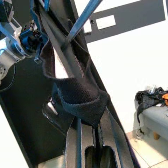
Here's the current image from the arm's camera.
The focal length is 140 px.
(1) What's the 3D distance the point at (153, 22) to the grey sofa at (166, 119) (m)? Digits only.
Solution: 0.82
(2) How far off is the grey sofa at (166, 119) from whoever took this picture (m)? Digits only.
Solution: 1.01
(3) How far away from the viewer does the point at (159, 83) sit (m)? Digits only.
Solution: 1.36
(4) How far is the point at (153, 22) from me, looking through this camera (m)? Digits only.
Solution: 1.25
(5) The point at (108, 38) and the point at (167, 88): which of them is farther from the lens?
Solution: point at (167, 88)
(6) Give the depth of the point at (140, 105) relative to the camera. In m, please. Digits only.
Solution: 1.22
(7) The point at (142, 96) — depth (m)? Digits only.
Solution: 1.26
